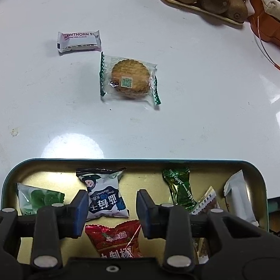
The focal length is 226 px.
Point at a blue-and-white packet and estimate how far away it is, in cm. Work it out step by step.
Position in the image: (105, 192)
Edges: (99, 168), (105, 216)
Span in pixels = sqrt((105 - 99)^2 + (216 - 168)^2) = 48 px
Real span: about 5.0 cm
Depth = focal length * real span / span in pixels = 226 * 5.0 / 48 = 23.5 cm
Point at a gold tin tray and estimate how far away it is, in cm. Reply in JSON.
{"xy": [260, 183], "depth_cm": 23.9}
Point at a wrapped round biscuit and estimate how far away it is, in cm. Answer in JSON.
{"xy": [129, 78], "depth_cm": 27.8}
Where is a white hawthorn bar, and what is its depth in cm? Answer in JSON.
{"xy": [78, 41], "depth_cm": 30.3}
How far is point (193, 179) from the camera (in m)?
0.260
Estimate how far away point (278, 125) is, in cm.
31.0
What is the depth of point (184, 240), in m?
0.070
